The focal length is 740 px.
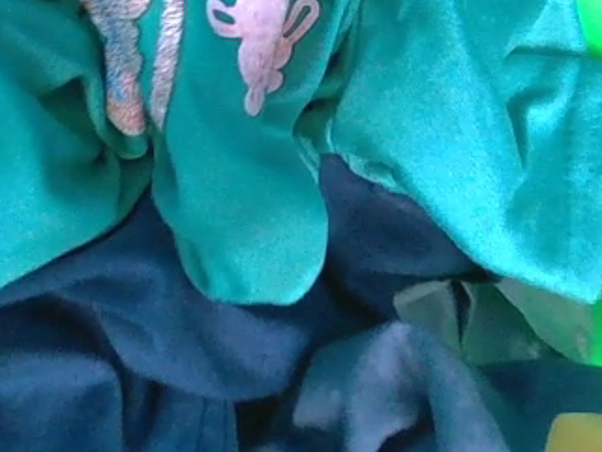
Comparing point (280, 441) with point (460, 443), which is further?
point (280, 441)

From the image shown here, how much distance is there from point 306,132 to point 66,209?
0.197ft

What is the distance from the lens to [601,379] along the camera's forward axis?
18.6cm

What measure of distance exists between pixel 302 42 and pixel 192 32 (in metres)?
0.031

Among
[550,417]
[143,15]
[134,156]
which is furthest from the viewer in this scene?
[550,417]

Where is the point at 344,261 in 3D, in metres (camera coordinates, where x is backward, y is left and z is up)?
(-0.201, -0.011, -0.009)

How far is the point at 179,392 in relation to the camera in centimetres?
17.4

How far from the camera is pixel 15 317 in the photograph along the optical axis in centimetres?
17.2

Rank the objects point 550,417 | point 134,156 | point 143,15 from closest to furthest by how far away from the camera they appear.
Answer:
1. point 143,15
2. point 134,156
3. point 550,417

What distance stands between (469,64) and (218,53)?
0.053 meters

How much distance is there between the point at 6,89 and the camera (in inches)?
5.38

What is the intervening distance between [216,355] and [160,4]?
8.2cm

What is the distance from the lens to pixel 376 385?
172mm

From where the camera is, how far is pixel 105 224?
15.3 centimetres

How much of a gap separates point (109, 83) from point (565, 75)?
0.380ft

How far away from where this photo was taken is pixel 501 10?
0.178 meters

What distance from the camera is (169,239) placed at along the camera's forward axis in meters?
0.167

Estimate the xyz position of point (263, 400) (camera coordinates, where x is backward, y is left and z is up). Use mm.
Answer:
(-189, 10, -44)

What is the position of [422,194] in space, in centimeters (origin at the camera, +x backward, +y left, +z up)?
(-16.1, -2.6, 0.7)

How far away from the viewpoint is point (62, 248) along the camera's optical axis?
0.478 ft

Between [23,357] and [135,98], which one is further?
[23,357]

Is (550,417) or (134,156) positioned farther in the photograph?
(550,417)

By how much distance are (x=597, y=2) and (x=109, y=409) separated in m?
0.161
